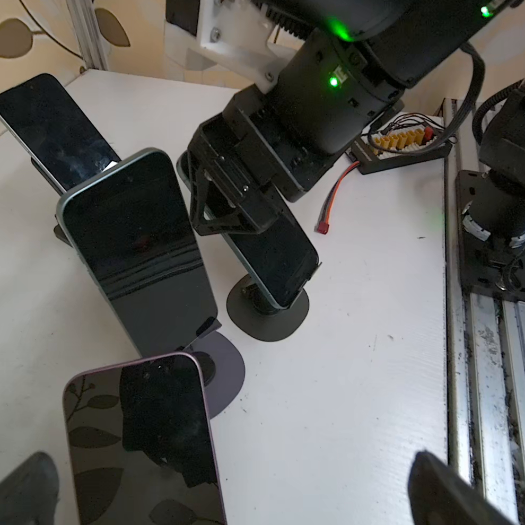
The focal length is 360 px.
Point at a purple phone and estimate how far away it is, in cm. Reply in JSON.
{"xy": [143, 474], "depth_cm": 17.5}
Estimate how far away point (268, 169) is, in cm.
21.3
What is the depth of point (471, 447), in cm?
28.2
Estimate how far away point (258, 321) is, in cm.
35.6
